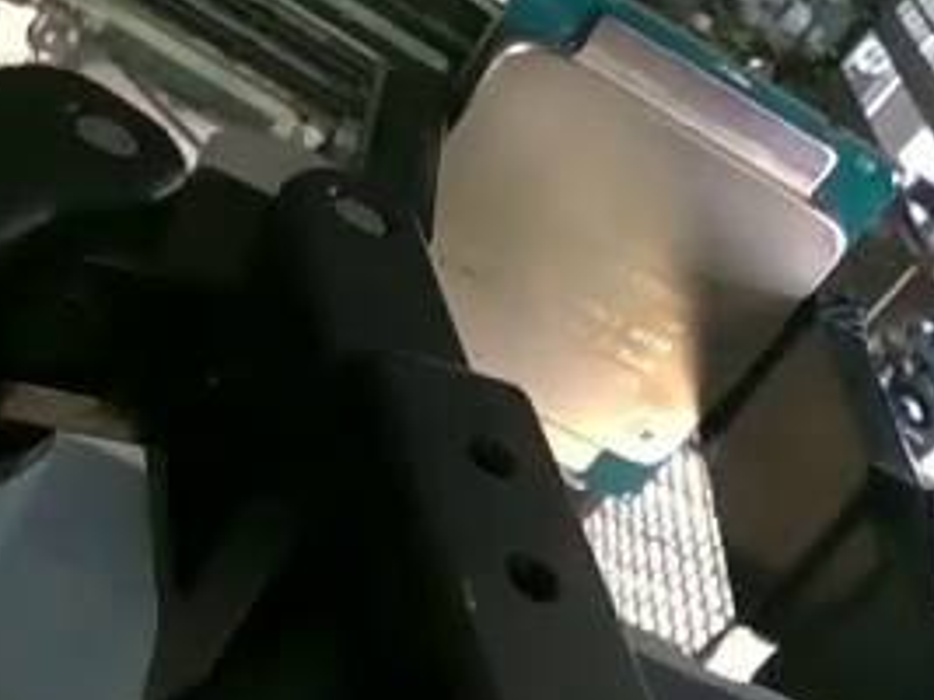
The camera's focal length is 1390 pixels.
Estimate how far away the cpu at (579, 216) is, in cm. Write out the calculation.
Real size ≈ 4.2 cm
Edges: (451, 131), (768, 343)
Size in pixels = sqrt((768 - 451)^2 + (343 - 131)^2) = 381 px
Distance from the camera = focal length * real size / size in pixels = 1390 * 4.2 / 381 = 15.3 cm
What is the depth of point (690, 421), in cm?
15.7
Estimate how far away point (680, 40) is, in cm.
13.4
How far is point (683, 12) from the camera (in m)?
0.376
